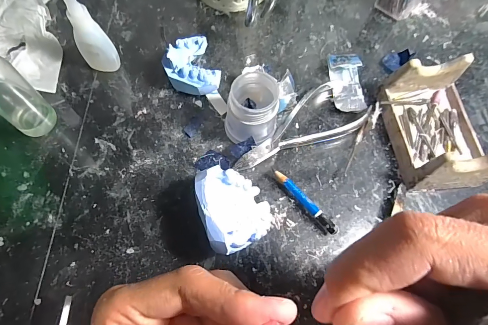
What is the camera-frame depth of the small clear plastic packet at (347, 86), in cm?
27.3
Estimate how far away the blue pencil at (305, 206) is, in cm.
24.1
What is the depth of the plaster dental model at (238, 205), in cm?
22.5
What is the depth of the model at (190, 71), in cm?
27.7
